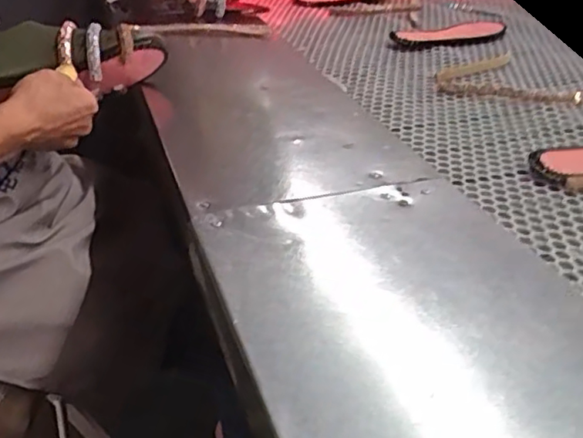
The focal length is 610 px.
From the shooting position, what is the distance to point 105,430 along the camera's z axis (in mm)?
1244

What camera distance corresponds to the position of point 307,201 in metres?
0.52

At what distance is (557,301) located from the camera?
412mm

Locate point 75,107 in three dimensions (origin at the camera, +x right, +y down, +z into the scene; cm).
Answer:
(-21.9, -11.3, 62.0)

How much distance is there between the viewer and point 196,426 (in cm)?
124.0

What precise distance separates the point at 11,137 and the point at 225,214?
0.723 feet

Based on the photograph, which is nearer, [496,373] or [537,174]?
[496,373]

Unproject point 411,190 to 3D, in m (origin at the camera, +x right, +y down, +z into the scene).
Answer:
(0.107, -0.025, 0.544)

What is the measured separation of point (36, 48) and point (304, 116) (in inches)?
13.28

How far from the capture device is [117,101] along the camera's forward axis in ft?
2.63

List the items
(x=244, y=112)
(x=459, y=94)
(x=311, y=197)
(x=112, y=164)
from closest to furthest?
(x=311, y=197)
(x=244, y=112)
(x=459, y=94)
(x=112, y=164)

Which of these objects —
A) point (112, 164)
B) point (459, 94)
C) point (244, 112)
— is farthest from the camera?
point (112, 164)

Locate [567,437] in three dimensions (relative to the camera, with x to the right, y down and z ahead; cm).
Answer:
(14.4, 11.4, 31.8)

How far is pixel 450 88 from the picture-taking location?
0.78 metres

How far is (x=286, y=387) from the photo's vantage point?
1.119 ft

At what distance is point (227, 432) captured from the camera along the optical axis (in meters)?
1.23

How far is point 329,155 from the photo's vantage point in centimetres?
60.3

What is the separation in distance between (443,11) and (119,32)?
66.9 centimetres

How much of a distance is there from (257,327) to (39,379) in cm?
37.6

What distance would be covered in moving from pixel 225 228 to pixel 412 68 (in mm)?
540

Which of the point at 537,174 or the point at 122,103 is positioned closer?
the point at 537,174

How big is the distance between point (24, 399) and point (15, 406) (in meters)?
0.01

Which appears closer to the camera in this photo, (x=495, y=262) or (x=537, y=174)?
(x=495, y=262)
